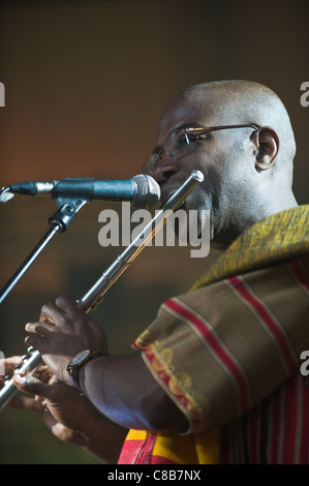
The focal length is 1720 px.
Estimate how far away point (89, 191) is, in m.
2.646
